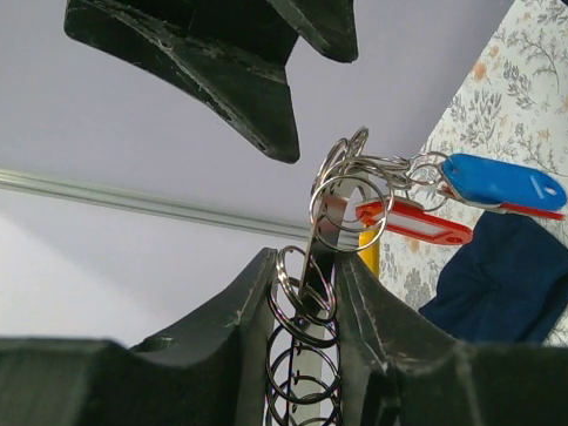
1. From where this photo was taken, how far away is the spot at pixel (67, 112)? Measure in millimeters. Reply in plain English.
Maybe 858 mm.
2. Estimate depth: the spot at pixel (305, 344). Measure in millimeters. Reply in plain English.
Around 125 mm.
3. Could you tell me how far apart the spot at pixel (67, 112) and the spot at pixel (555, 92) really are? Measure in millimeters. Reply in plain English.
Approximately 800 mm.
